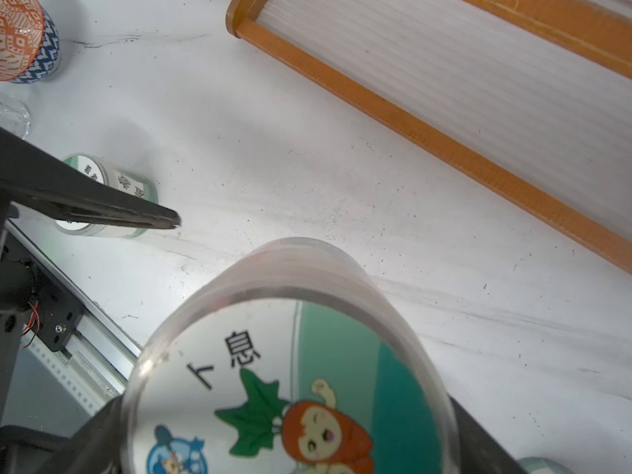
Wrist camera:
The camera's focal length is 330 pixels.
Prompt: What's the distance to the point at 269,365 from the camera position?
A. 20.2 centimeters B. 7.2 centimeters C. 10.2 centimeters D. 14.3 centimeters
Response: B

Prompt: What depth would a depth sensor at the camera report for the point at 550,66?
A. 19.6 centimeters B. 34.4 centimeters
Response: B

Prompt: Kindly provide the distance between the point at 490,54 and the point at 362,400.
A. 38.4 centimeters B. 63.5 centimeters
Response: A

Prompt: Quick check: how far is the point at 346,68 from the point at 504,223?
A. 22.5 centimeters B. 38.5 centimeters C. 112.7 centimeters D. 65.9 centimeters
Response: A

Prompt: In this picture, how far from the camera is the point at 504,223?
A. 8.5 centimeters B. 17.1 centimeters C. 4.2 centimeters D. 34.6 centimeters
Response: D

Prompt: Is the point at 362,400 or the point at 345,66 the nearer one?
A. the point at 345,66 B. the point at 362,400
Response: B

